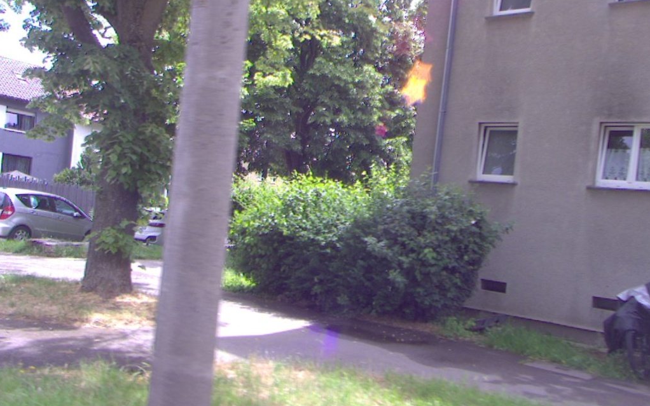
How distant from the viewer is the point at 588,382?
6810 mm

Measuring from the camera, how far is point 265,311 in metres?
9.29

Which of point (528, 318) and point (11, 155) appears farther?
point (11, 155)

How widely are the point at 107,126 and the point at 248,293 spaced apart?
486cm

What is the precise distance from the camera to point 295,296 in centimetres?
1051

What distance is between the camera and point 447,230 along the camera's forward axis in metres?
8.73

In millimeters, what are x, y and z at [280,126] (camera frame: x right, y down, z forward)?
(-1759, -2895, 24945)

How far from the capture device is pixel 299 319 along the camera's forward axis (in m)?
9.01

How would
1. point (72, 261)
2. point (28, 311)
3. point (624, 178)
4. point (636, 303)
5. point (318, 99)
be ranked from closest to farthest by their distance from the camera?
point (28, 311) < point (636, 303) < point (624, 178) < point (72, 261) < point (318, 99)

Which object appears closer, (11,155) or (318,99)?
(318,99)

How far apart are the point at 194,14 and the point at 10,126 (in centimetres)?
4764

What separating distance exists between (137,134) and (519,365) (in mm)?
5364

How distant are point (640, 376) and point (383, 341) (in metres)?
3.55

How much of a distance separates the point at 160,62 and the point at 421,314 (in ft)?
16.7

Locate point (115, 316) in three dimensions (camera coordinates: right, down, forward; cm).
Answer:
(-229, 120, 688)

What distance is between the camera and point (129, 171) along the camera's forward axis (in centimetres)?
763

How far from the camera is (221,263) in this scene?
2553mm

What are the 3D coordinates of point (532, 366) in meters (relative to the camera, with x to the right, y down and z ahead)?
(2.45, 1.87, 7.25)

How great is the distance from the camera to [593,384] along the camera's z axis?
6671mm

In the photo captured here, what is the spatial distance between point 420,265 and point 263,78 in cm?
487

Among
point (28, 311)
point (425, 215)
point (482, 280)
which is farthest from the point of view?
point (482, 280)

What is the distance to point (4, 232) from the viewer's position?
56.8 feet

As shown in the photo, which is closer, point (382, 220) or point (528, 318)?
point (382, 220)
